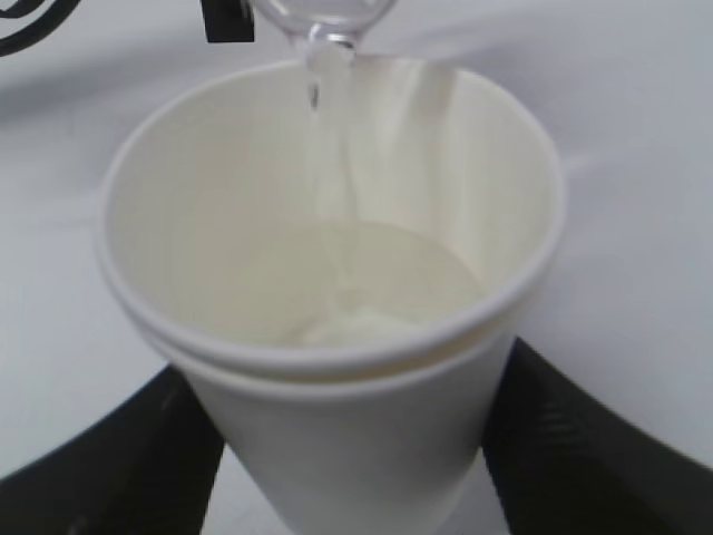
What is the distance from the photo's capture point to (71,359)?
0.725ft

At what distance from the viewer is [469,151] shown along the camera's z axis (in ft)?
0.358

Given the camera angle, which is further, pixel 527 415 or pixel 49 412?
pixel 49 412

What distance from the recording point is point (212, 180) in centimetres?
11.3

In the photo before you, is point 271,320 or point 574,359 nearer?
point 271,320

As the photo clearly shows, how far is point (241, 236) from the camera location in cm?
12.4

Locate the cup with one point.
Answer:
(334, 368)

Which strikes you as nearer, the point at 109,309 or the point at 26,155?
the point at 109,309

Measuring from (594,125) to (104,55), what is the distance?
0.335 meters

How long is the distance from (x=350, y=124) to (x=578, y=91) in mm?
247

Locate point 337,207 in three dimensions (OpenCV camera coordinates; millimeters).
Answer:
(-5, -10, 133)

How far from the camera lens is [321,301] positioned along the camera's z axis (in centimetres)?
14.6

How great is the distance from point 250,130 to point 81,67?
0.339 metres

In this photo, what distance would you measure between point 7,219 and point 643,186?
31.7 cm

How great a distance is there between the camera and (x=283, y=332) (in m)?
0.144

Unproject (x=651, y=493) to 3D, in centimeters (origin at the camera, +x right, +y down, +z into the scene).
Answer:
(3.4, 2.8, 6.3)

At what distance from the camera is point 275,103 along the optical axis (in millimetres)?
114

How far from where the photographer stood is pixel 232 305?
0.127 metres
